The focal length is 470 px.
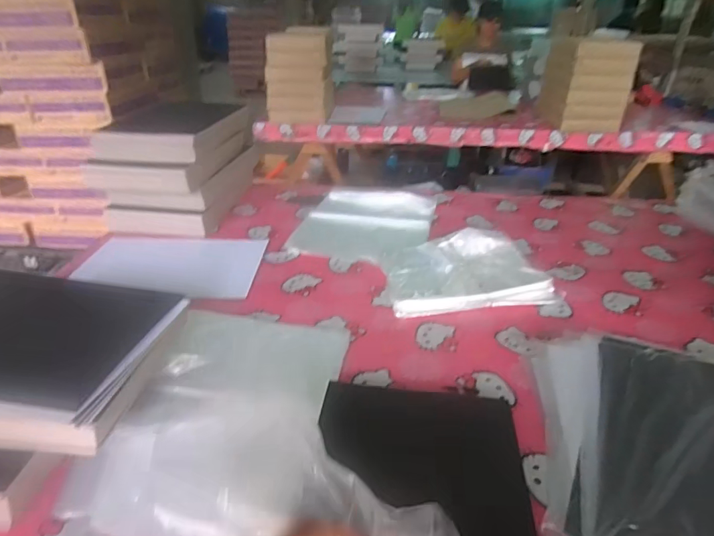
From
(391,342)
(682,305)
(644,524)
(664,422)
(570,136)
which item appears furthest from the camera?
(570,136)

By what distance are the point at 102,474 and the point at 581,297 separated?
865mm

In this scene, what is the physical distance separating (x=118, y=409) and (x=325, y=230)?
69.8cm

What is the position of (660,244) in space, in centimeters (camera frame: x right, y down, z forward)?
(76.0, -6.0, 118.0)

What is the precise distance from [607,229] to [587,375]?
0.707 m

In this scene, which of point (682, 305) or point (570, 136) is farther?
point (570, 136)

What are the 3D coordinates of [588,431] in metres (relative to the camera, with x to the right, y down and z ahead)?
(0.291, 0.205, 0.592)

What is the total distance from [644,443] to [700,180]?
970 mm

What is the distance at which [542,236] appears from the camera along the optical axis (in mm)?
1216

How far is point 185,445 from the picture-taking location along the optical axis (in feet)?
1.853

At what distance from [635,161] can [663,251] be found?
5.411 ft

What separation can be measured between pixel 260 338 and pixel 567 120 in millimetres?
2069

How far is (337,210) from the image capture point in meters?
1.305

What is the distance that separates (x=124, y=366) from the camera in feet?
1.879

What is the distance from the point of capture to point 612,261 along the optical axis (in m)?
1.077

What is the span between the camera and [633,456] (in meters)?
0.552

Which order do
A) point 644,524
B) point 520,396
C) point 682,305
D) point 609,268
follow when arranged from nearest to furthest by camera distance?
point 644,524 < point 520,396 < point 682,305 < point 609,268

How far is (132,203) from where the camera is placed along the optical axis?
3.916 feet

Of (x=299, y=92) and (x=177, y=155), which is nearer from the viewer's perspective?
(x=177, y=155)

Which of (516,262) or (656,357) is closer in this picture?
(656,357)

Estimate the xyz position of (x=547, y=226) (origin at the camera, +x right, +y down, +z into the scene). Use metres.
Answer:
(0.509, -0.112, 1.255)

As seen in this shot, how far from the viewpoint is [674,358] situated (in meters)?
0.709

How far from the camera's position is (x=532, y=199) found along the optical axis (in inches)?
56.53
